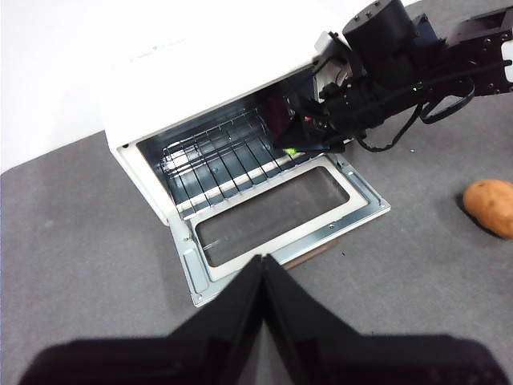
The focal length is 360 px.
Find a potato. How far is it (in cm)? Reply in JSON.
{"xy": [486, 196], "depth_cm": 46.8}
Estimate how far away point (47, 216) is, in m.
0.682
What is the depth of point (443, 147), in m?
0.596
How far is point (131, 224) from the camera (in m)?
0.628
